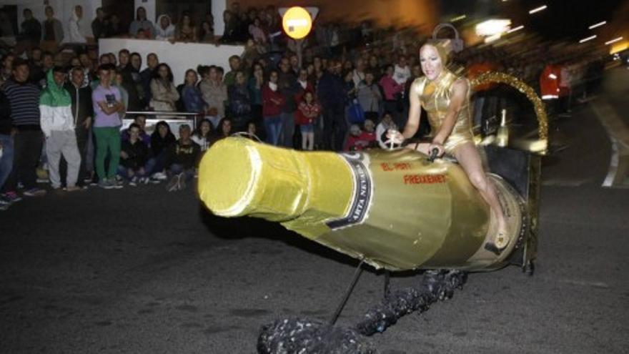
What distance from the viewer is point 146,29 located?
14438 millimetres

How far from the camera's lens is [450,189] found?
414cm

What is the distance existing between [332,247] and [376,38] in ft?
53.0

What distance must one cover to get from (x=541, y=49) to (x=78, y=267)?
25385 millimetres

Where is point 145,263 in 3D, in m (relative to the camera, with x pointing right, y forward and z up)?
(-1.59, 6.69, -0.81)

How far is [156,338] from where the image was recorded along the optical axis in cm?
473

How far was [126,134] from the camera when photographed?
470 inches

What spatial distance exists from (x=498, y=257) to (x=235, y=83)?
9006 millimetres

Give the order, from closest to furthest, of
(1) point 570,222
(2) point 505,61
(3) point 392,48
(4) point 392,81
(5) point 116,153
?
(1) point 570,222 < (5) point 116,153 < (4) point 392,81 < (3) point 392,48 < (2) point 505,61

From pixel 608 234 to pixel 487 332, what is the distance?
3.51 m

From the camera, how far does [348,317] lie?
5219mm

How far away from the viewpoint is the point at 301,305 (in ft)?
17.9

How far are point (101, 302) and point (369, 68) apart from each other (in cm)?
1121

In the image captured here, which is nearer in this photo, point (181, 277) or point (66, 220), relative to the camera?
point (181, 277)

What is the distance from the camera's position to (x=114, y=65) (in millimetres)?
11188

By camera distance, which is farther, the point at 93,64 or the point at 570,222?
the point at 93,64

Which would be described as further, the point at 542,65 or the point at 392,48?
the point at 542,65

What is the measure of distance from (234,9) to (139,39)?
2.83 metres

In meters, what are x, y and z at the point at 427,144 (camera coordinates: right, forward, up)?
(0.75, 4.75, 0.22)

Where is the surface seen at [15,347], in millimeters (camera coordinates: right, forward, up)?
(-1930, 4582, -1102)

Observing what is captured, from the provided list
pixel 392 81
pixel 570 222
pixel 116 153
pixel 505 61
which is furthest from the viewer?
pixel 505 61

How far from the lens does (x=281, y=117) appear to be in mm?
13297

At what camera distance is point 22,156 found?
995 centimetres
